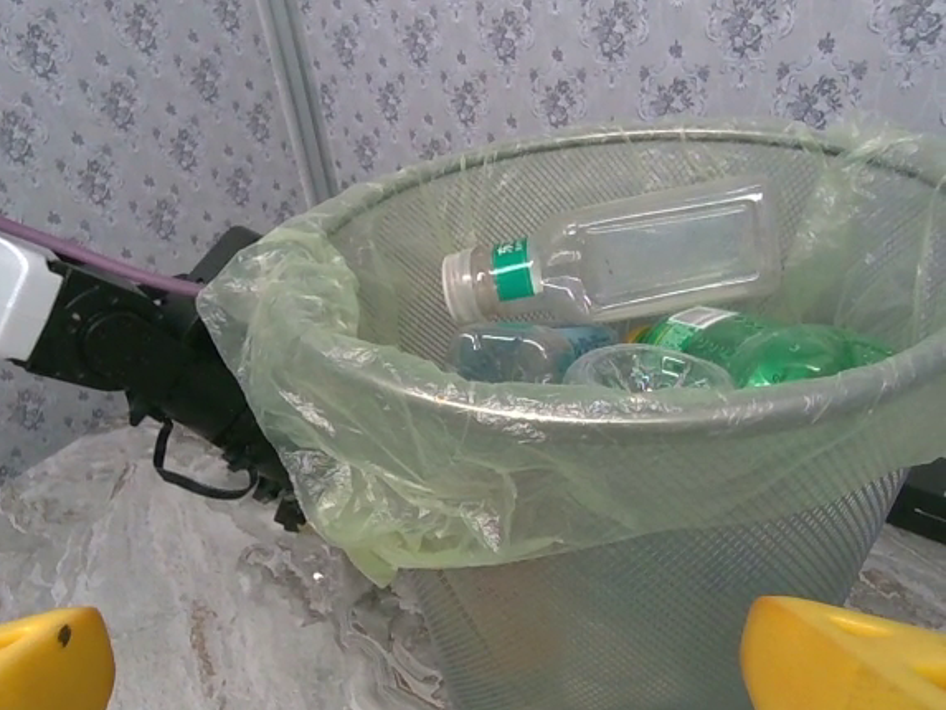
Q1. find the forward offset of the bin @ x=588, y=545 from the fingertips along the tool axis
A1. The bin @ x=588, y=545 is 0.086 meters ahead.

Q2. Give me the side offset to the bin @ x=588, y=545, measured from the fingertips.
A2. I'd say 0.050 meters right.

Q3. Along the tool's pointing axis, how far past the tip is the green bottle?
A3. 0.146 meters from the fingertips.

